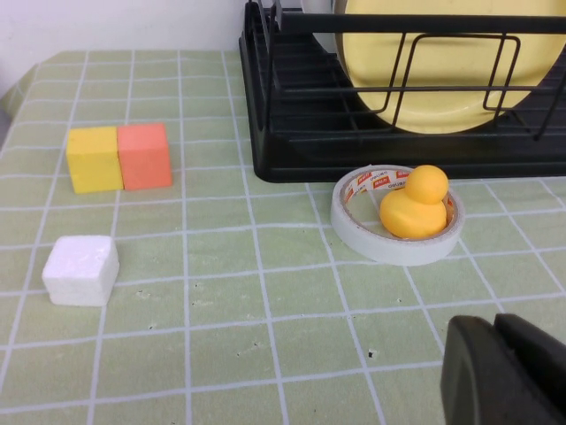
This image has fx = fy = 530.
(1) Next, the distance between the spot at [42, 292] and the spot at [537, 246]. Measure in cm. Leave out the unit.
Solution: 34.4
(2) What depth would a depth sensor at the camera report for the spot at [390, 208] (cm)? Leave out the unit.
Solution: 39.1
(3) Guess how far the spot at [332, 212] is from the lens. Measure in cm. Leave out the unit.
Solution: 39.8
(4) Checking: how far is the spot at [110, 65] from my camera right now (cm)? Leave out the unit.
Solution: 60.3
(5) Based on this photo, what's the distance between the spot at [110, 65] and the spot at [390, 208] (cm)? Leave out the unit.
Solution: 38.2
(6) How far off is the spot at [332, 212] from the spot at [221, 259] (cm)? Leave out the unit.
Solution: 9.1
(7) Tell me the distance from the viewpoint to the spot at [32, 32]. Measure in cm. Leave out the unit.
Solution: 61.2
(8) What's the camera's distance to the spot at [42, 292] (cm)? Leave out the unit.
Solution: 34.2
